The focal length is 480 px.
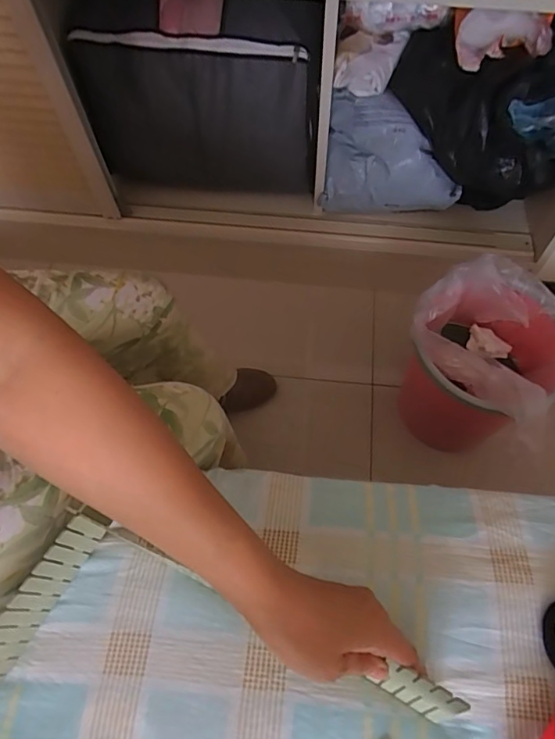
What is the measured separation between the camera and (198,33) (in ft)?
2.638

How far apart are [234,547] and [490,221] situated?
3.281 ft

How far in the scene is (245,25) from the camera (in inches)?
30.49

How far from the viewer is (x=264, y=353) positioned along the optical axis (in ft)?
4.719

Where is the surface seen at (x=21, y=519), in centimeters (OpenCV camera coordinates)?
(-20.1, 11.9, 39.2)

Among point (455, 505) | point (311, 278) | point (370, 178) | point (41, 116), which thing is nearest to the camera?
point (455, 505)

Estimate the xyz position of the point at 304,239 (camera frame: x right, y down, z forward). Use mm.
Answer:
(60, -282, 1029)

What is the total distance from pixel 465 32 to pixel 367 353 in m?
0.786

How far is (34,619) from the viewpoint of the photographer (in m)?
0.395

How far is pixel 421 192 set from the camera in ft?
3.279

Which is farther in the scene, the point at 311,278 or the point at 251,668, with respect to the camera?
the point at 311,278

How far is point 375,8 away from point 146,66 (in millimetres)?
431

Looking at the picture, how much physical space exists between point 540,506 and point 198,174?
0.910 meters

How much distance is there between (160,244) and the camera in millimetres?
1101

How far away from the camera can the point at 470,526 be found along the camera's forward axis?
17.02 inches

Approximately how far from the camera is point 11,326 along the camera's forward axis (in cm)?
24.4

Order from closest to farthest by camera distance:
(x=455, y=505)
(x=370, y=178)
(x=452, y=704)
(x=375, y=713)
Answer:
(x=452, y=704), (x=375, y=713), (x=455, y=505), (x=370, y=178)

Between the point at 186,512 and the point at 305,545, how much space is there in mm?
181

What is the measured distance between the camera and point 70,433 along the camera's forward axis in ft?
0.860

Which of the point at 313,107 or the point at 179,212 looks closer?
the point at 313,107

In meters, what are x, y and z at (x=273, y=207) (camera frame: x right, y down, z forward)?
(-0.006, -0.360, 1.057)

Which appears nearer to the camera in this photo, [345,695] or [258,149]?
[345,695]

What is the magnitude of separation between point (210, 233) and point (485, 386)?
2.162 ft
